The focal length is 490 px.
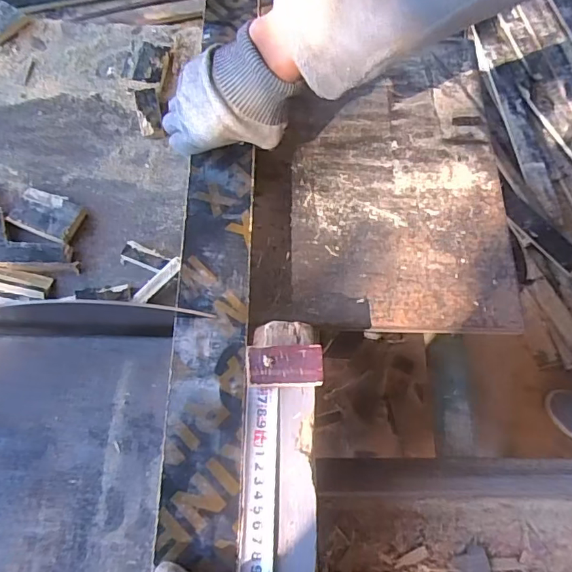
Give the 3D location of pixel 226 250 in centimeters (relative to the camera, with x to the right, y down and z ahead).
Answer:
(-5.4, -3.2, 44.7)

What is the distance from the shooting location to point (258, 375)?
39.2cm

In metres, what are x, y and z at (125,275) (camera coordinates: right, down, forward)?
(-0.157, -0.011, 0.487)

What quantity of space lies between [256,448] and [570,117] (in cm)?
157.3

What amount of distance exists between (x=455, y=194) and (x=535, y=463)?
305 millimetres

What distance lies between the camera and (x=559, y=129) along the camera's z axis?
1475mm

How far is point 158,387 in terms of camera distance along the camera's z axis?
0.452m

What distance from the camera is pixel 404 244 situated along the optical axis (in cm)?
52.2

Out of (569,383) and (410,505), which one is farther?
(569,383)

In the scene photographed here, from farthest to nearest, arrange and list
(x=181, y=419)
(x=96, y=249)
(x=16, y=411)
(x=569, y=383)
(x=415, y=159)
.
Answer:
(x=569, y=383), (x=415, y=159), (x=96, y=249), (x=16, y=411), (x=181, y=419)

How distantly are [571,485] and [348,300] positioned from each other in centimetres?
28.6

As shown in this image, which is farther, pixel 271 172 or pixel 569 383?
pixel 569 383

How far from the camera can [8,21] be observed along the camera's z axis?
56.9 centimetres

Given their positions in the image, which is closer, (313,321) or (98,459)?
(98,459)

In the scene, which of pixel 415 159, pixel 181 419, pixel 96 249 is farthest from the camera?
pixel 415 159

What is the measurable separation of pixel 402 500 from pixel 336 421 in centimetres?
39.3

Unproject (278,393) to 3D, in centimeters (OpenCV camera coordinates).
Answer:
(-0.6, 8.6, 40.1)

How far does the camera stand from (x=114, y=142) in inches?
21.23

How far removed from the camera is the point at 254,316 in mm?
473

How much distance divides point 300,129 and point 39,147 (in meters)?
0.286

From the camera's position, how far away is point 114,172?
0.524 meters

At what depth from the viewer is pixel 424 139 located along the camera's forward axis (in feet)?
1.873

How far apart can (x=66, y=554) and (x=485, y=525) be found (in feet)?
1.231
